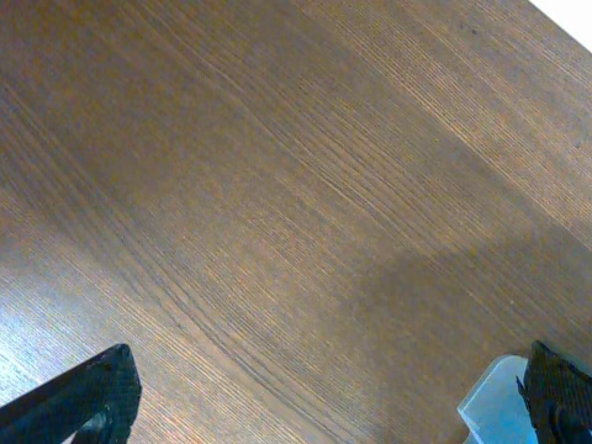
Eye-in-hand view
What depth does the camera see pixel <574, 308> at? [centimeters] Around 32.8 cm.
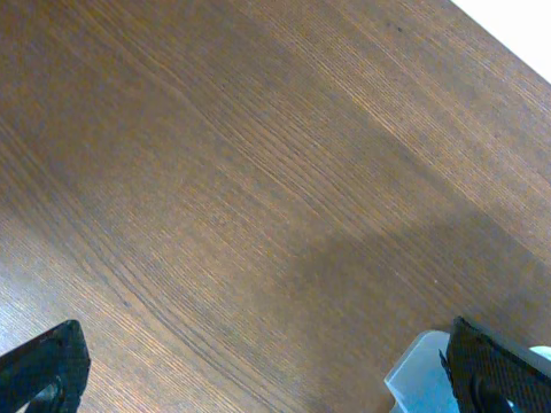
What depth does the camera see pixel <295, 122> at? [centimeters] Around 35.1 cm.
